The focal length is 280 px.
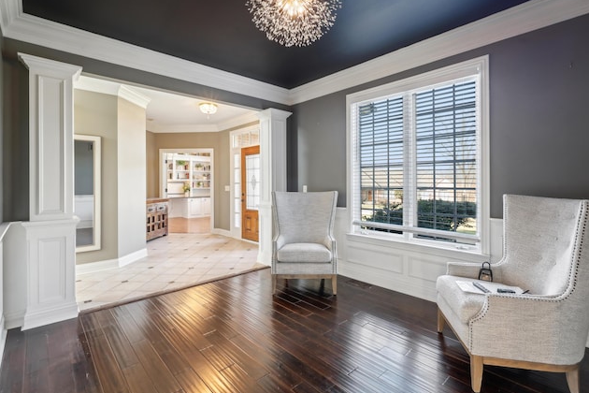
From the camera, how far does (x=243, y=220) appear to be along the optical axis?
6511 mm

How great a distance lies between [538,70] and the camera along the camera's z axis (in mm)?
2405

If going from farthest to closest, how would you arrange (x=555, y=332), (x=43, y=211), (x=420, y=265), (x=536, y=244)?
1. (x=420, y=265)
2. (x=43, y=211)
3. (x=536, y=244)
4. (x=555, y=332)

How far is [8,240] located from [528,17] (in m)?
4.93

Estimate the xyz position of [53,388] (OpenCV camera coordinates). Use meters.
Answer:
(-1.51, 1.21, 1.74)

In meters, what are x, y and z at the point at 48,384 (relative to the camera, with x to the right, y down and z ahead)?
(-1.58, 1.20, 1.78)

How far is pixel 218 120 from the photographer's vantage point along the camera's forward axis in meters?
6.82

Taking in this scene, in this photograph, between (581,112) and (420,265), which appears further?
(420,265)

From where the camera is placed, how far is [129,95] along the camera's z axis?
4533 mm

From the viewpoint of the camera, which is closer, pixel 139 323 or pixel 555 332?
pixel 555 332

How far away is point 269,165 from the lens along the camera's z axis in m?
4.42

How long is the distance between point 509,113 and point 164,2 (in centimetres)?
321

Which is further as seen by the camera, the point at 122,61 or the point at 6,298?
the point at 122,61

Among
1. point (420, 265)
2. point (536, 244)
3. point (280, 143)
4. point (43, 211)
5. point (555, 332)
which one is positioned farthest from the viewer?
point (280, 143)

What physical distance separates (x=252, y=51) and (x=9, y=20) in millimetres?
2140

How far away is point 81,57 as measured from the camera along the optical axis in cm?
278

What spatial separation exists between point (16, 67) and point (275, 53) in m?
2.47

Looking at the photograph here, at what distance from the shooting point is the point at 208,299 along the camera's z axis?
3.09 meters

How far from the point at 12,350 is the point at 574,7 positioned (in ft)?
17.0

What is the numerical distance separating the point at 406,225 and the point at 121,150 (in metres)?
4.44

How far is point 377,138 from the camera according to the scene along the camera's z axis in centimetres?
359

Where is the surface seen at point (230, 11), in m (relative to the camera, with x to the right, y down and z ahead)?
(-0.57, -1.65, 2.46)

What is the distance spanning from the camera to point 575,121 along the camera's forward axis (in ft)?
7.33
